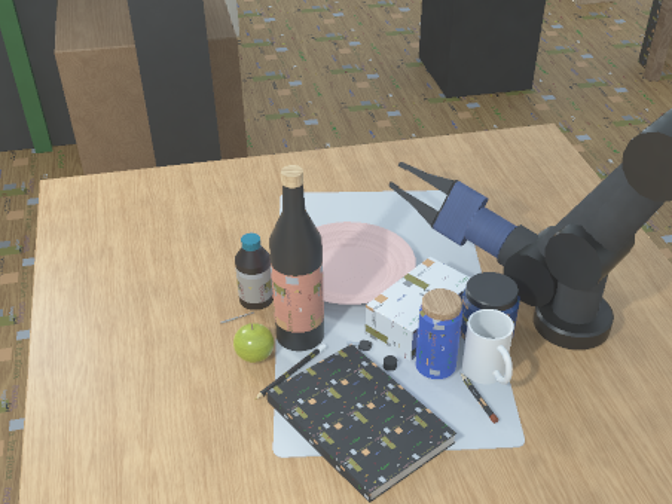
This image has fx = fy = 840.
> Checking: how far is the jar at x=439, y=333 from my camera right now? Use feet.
3.9ft from the camera.
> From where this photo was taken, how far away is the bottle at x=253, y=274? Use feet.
Roughly 4.3ft.
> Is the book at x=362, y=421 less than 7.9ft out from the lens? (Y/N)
Y
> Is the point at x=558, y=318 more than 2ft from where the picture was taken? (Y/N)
Y
